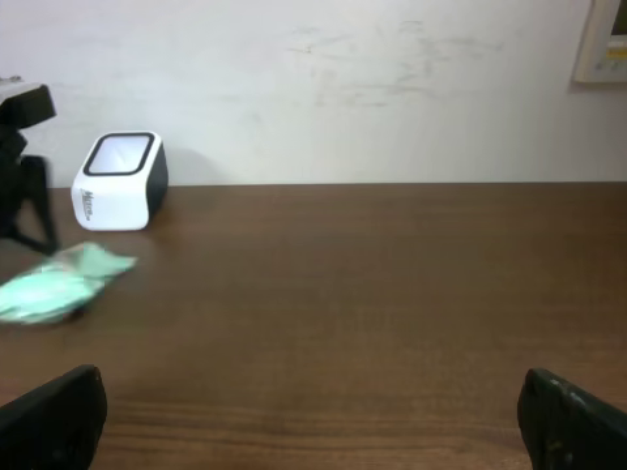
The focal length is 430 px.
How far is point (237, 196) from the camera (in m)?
0.604
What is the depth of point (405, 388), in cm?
30.4
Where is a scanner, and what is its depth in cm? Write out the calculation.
Position in the image: (119, 182)
Endpoints: (73, 180), (167, 180)
Apparent size = 167 - 73 = 94 px
Physical size ≈ 11.5 cm
Depth = focal length × physical size / apparent size = 430 × 11.5 / 94 = 52.6 cm
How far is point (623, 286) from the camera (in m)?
0.403
